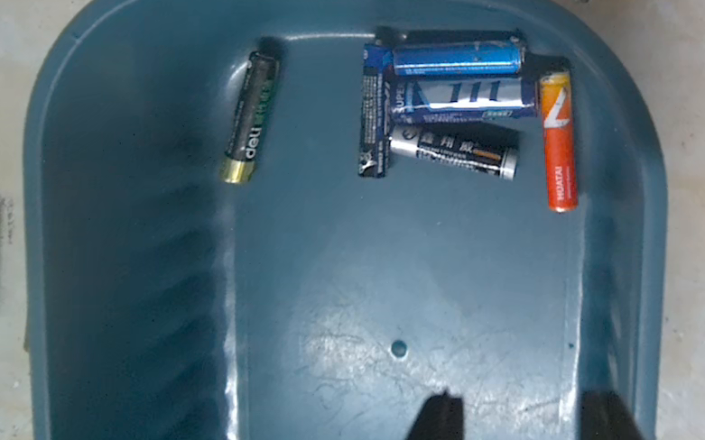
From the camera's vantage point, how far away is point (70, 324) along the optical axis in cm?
19.5

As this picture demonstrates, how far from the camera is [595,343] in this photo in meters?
0.207

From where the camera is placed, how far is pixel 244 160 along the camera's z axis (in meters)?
0.223

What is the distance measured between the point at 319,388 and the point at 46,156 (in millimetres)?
121

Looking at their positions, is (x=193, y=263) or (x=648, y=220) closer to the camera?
(x=648, y=220)

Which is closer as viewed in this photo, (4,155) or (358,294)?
(358,294)

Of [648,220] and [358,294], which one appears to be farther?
[358,294]

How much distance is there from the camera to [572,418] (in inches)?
8.60

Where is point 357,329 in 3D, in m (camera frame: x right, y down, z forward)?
(0.005, 0.035, 0.235)

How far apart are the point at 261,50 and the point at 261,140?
3.1 centimetres

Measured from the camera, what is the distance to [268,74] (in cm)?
21.3

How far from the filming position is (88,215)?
19.3 centimetres

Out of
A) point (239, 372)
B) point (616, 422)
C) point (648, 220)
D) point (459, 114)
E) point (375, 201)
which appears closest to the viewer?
point (616, 422)

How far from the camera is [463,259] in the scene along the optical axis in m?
0.215

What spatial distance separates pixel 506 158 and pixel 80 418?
140mm

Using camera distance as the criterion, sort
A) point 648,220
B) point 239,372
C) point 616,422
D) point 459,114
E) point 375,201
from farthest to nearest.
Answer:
1. point 239,372
2. point 375,201
3. point 459,114
4. point 648,220
5. point 616,422

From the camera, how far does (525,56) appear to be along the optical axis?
18.5 centimetres

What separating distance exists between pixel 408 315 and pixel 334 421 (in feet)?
0.160

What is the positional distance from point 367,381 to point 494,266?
2.47 inches

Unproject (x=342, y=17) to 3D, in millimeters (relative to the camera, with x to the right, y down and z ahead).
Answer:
(-3, -63, 200)

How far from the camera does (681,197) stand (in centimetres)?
18.7

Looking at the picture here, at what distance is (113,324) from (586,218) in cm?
14.9

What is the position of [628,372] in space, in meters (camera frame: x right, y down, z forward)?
(0.070, 0.036, 0.151)
